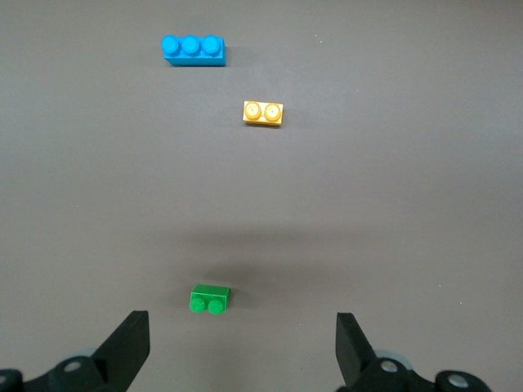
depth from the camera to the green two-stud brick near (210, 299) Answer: The green two-stud brick near (210, 299) sits about 54.5 cm away.
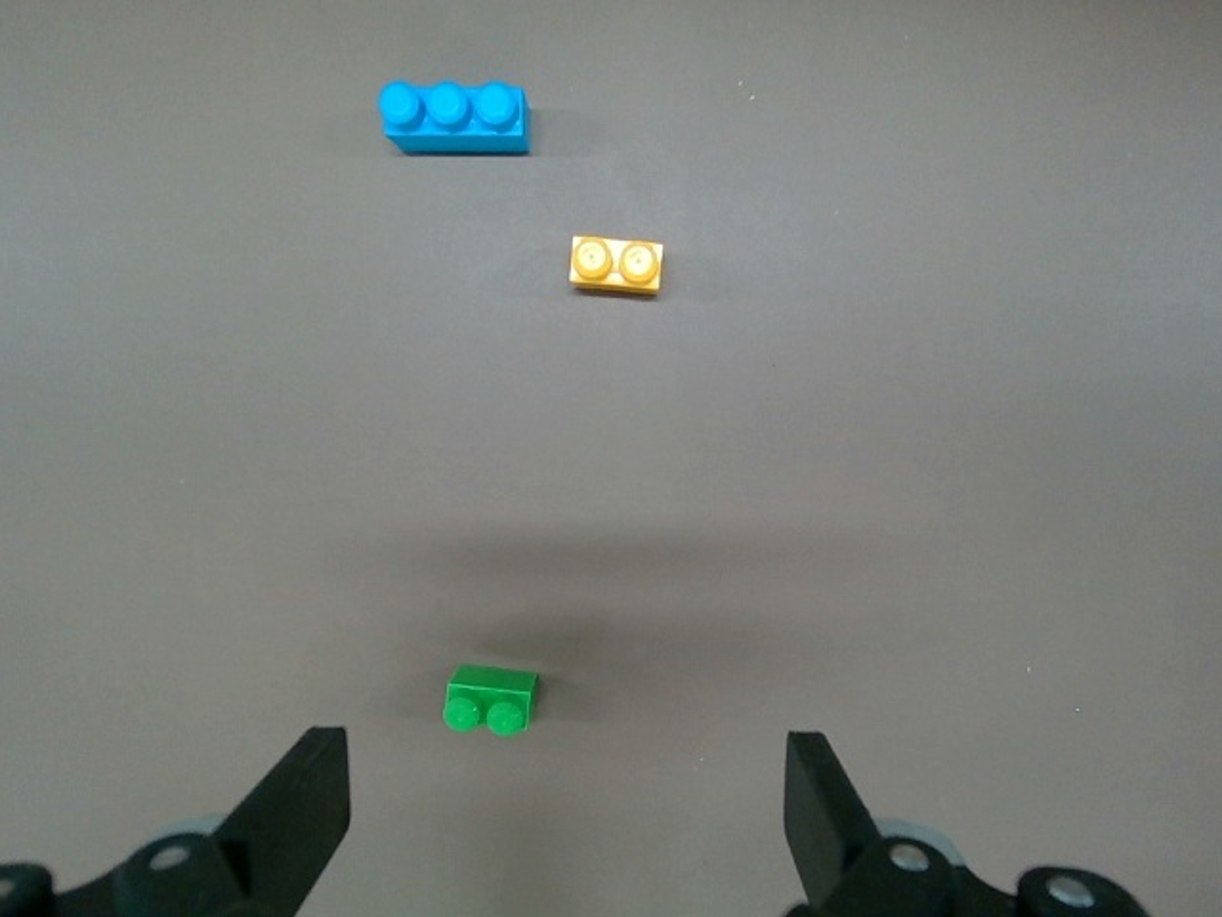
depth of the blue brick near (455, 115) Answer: The blue brick near (455, 115) sits about 47.8 cm away.
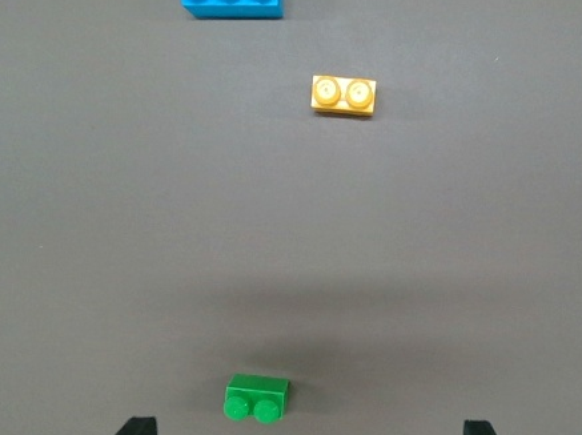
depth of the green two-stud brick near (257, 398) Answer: The green two-stud brick near (257, 398) sits about 54.5 cm away.
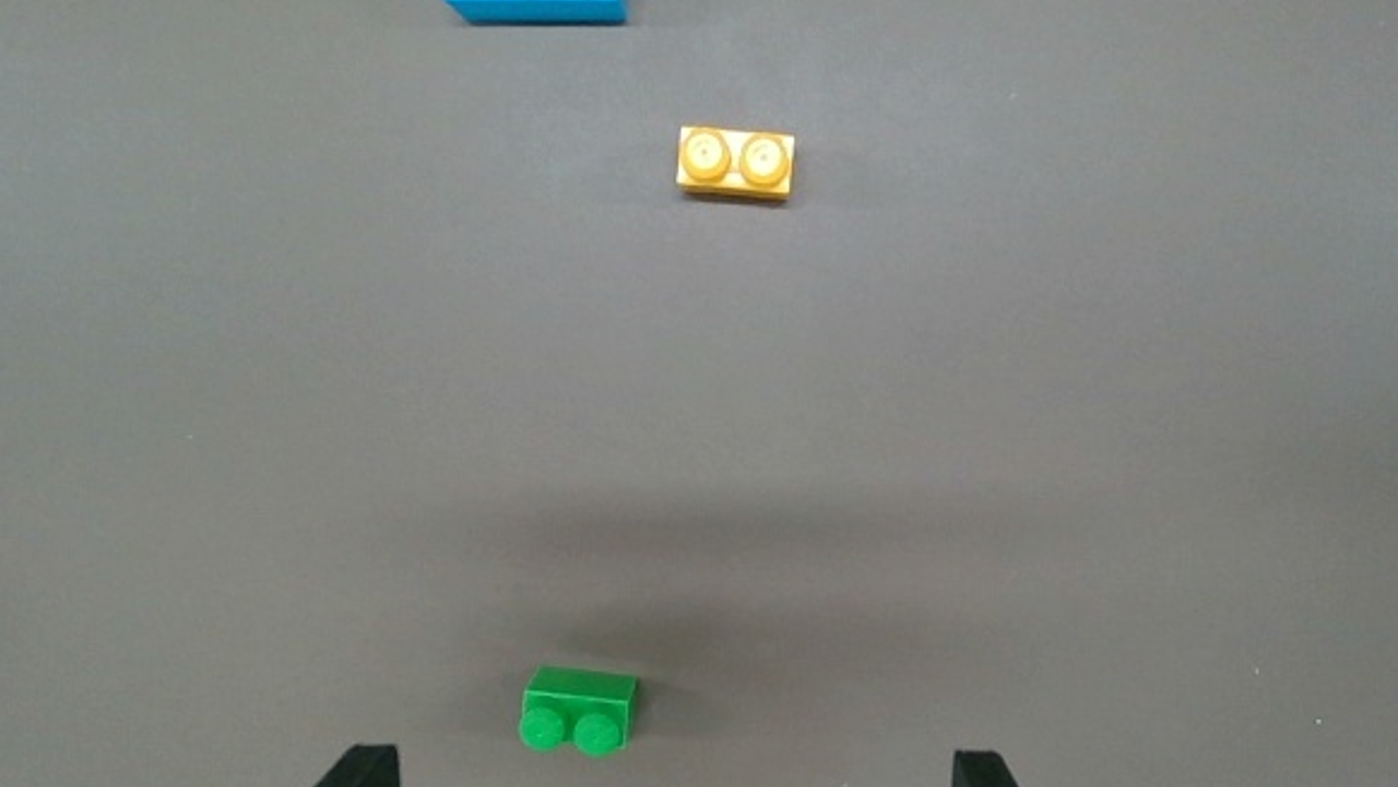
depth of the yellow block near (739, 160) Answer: The yellow block near (739, 160) sits about 49.7 cm away.
